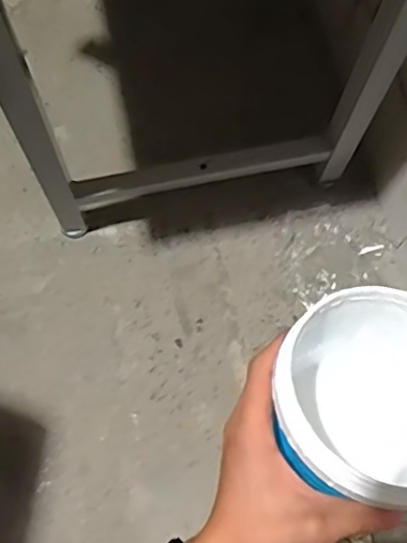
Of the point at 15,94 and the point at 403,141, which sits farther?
the point at 403,141

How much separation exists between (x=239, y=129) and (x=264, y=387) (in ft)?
2.390

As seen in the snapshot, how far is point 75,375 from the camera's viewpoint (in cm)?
90.4

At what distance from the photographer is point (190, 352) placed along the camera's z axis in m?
0.926

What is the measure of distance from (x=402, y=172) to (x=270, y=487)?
67.8 centimetres

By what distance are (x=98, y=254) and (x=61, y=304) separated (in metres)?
0.096

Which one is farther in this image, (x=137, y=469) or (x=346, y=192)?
(x=346, y=192)

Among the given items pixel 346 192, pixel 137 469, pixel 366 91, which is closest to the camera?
pixel 366 91

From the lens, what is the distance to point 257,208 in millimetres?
986

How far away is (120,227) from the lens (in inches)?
37.91

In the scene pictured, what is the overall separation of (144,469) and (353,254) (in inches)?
18.21

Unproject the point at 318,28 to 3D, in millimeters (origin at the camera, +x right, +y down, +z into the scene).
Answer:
(190, -404, 1011)

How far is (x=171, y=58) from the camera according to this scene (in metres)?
1.029

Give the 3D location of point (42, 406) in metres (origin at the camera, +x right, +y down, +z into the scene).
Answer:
(-0.236, 0.197, 0.887)

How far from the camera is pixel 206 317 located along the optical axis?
0.938 m

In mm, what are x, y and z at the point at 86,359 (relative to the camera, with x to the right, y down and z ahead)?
(-177, 131, 912)

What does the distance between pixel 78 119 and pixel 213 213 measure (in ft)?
0.935

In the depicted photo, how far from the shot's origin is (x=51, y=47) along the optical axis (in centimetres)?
103.0

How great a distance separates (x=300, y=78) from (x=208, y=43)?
0.166m

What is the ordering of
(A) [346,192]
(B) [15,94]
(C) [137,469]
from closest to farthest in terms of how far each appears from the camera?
(B) [15,94] < (C) [137,469] < (A) [346,192]

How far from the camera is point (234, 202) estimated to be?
0.979 metres

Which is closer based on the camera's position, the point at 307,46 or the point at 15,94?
the point at 15,94

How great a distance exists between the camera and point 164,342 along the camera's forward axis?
926 mm
